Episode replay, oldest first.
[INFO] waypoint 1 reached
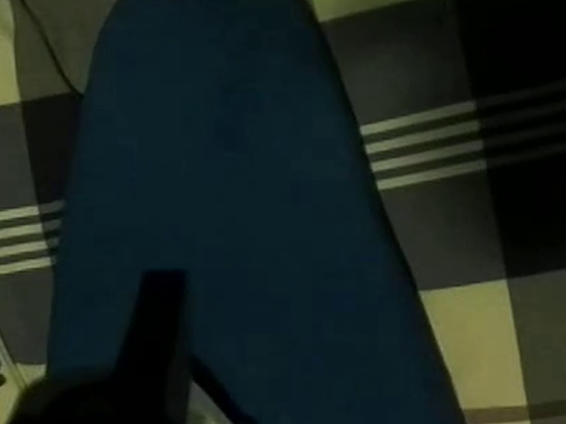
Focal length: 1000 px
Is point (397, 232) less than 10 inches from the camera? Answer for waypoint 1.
no
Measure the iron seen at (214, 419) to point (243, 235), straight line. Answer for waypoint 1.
4.2 inches
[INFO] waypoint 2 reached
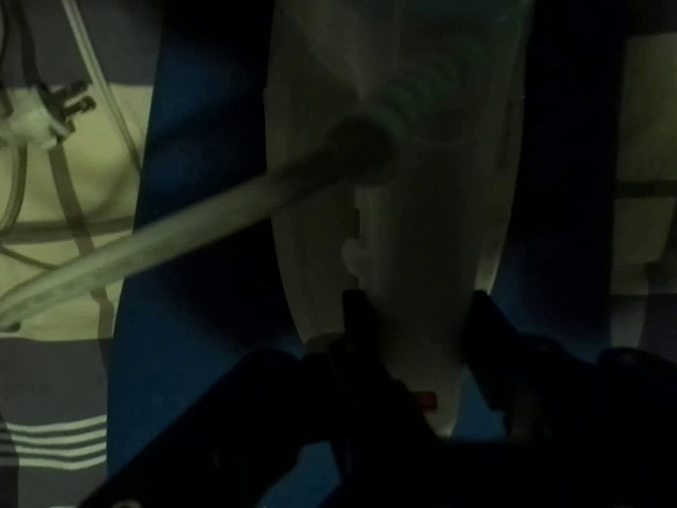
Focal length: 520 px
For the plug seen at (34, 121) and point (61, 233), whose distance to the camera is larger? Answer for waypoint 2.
point (61, 233)
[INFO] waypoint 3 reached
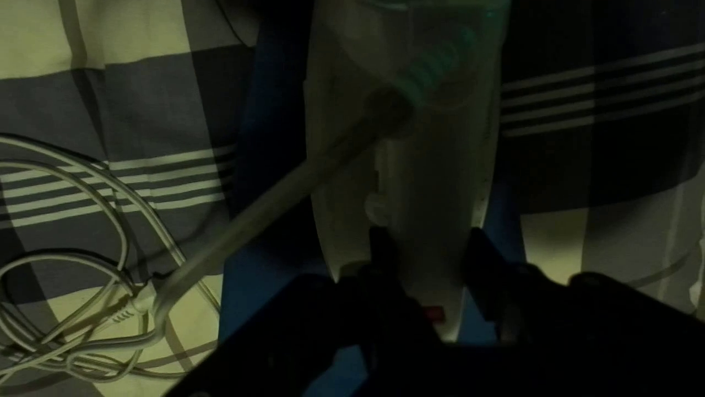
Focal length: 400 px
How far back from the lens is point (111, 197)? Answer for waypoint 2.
10.9 inches
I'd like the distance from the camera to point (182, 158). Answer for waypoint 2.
10.0 inches
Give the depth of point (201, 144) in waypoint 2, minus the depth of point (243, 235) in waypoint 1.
-11.5 inches
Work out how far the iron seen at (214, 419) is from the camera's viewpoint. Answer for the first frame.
22.2 inches
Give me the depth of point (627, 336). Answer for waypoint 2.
12.9 inches
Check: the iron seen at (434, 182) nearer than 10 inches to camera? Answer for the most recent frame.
yes
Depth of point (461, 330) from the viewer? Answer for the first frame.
21.7 inches
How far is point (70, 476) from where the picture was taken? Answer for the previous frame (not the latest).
13.8 inches
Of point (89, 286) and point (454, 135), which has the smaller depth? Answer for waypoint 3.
point (454, 135)
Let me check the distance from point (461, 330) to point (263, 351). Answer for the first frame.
4.3 inches
